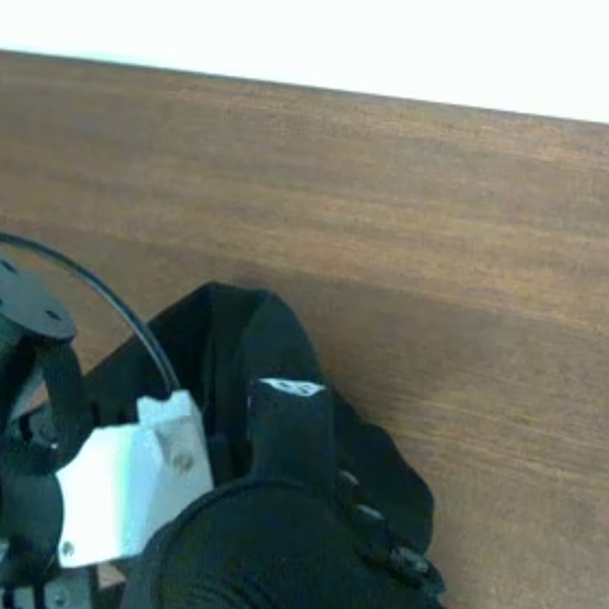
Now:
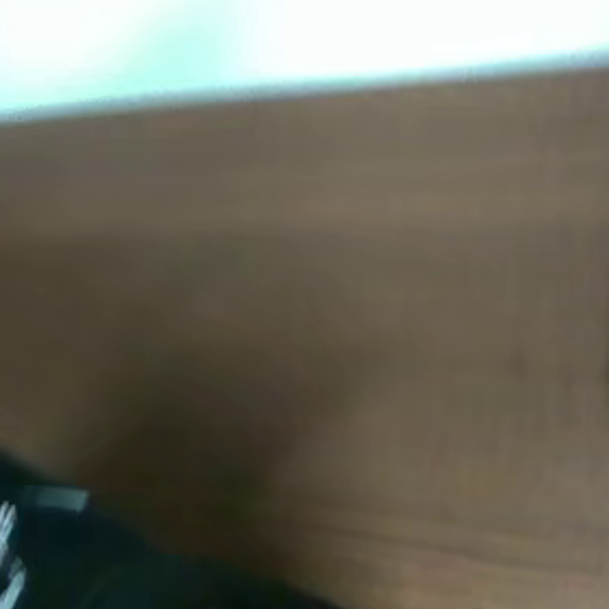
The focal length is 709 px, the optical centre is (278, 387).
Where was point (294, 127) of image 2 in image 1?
[347, 134]
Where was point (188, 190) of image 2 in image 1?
[200, 188]
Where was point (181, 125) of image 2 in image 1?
[205, 98]
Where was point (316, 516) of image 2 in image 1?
out of view
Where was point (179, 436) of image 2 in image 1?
hidden
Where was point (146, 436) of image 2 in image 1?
hidden
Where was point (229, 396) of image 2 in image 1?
hidden
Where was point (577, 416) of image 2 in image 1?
out of view
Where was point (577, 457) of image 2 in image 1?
out of view
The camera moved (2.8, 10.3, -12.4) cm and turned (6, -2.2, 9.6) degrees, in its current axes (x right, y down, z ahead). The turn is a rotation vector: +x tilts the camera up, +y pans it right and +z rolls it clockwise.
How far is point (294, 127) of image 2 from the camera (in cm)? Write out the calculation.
Same point in image 1: (347, 134)
Lens distortion: small
Without the rotation = (347, 134) rotated by (-6, 2.2, -9.6) degrees = (336, 204)
Disparity in y = 204 - 127 = 77 px
Pixels from centre = 204 - 387 = -183 px
Depth = (focal length * move down - pixels from centre * move ahead) / disparity = (709 * 10.3 - (-183) * (-12.4)) / 77 = (7302.7 - 2269.2) / 77 = 5033.5 / 77 = 65.4 cm
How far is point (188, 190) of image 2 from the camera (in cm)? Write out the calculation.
Same point in image 1: (200, 188)
Lens distortion: small
Without the rotation = (200, 188) rotated by (-6, 2.2, -9.6) degrees = (204, 279)
Disparity in y = 279 - 190 = 89 px
Pixels from centre = 279 - 387 = -108 px
Depth = (focal length * move down - pixels from centre * move ahead) / disparity = (709 * 10.3 - (-108) * (-12.4)) / 89 = (7302.7 - 1339.2) / 89 = 5963.5 / 89 = 67.0 cm
